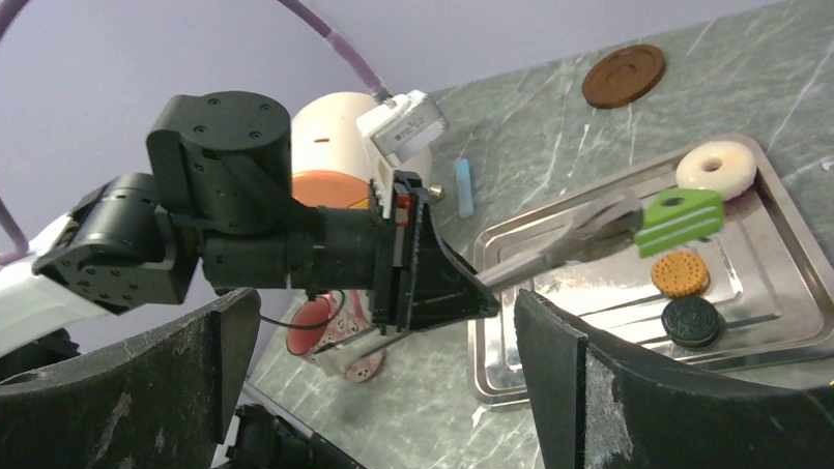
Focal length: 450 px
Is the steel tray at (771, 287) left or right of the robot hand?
right
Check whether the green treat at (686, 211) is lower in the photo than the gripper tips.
no
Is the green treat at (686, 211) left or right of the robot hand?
right
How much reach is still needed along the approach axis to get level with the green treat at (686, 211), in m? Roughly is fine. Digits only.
0.16
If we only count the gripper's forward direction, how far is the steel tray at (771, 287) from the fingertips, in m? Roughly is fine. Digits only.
0.15
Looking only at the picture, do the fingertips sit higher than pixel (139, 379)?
yes
